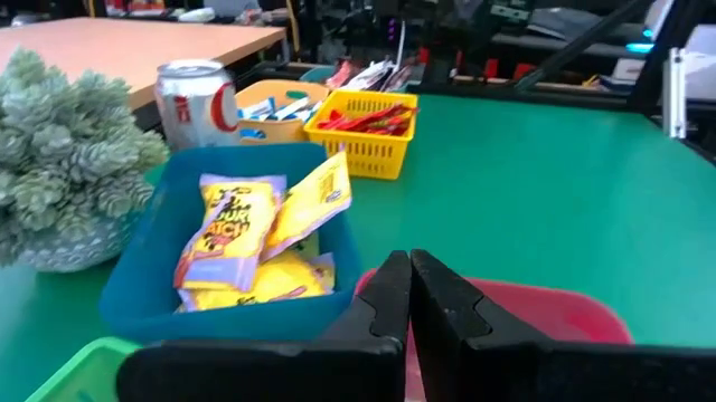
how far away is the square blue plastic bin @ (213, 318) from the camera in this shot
I'd estimate 16.9 cm.
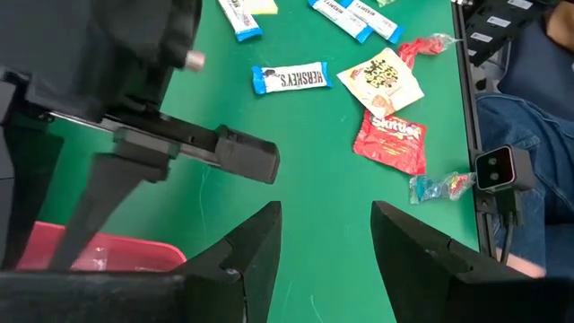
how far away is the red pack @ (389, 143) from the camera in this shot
I'd estimate 32.4 cm.
